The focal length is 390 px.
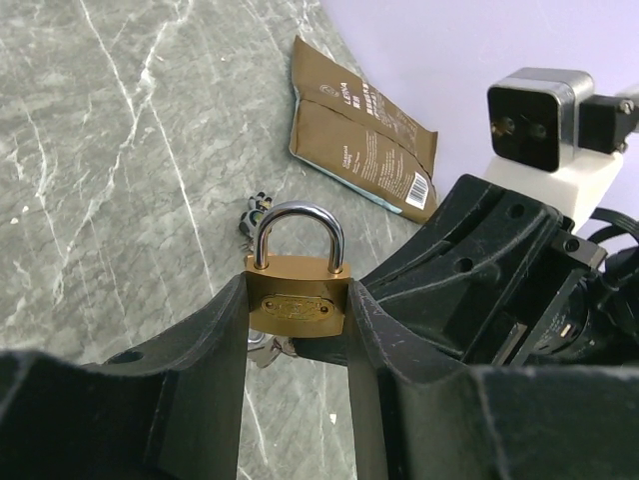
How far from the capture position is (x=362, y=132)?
19.76 inches

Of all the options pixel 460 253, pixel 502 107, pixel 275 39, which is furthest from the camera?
pixel 275 39

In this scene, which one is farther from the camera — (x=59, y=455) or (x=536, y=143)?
(x=536, y=143)

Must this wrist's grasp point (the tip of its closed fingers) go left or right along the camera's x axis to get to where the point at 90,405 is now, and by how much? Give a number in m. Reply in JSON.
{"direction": "left", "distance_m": 0.020}

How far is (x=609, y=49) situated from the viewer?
496 millimetres

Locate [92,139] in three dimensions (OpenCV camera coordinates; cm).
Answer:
(-17.9, -8.2, 30.7)

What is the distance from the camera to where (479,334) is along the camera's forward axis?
6.91 inches

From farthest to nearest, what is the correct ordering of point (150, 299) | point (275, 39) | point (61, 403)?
point (275, 39) → point (150, 299) → point (61, 403)

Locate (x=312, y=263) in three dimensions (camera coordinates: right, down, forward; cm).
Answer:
(-0.2, 0.8, 14.1)

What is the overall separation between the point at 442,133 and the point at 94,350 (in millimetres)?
592

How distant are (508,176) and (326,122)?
301 mm

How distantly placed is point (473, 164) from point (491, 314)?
541 mm

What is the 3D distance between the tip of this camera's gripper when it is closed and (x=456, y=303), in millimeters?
78

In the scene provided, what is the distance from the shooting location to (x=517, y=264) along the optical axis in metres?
0.170

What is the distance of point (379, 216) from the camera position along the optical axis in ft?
1.735

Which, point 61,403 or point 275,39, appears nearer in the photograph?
point 61,403

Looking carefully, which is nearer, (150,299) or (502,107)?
(502,107)

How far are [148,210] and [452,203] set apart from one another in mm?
241

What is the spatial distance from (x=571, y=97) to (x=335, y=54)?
48.4 centimetres

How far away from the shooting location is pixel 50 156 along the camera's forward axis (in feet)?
0.928

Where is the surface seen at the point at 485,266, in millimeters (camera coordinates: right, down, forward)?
(71, 10, 166)

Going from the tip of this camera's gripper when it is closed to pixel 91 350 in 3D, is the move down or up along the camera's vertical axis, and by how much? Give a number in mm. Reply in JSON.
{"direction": "down", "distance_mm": 55}

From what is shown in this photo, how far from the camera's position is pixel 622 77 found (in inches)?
19.79

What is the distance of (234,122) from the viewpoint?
0.411m

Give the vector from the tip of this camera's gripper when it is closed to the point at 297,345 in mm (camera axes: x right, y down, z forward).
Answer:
(-3, 25, 11)

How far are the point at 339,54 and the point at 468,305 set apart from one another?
0.525 metres

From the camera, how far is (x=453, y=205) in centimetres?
19.2
